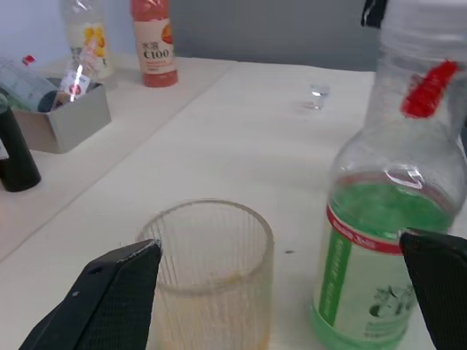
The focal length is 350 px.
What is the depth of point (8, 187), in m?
0.36
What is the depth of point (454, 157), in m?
0.15
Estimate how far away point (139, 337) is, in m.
0.08
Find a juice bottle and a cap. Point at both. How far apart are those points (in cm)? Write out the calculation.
Juice bottle: pixel (151, 13), depth ≈ 55.5 cm
Cap: pixel (455, 30), depth ≈ 11.0 cm
Difference across the image ≈ 34.2 cm
Depth difference = 55.5 - 11.0 = 44.5 cm
Distance = √(difference across the image² + depth difference²) = √(34.2² + 44.5²) = 56.1 cm
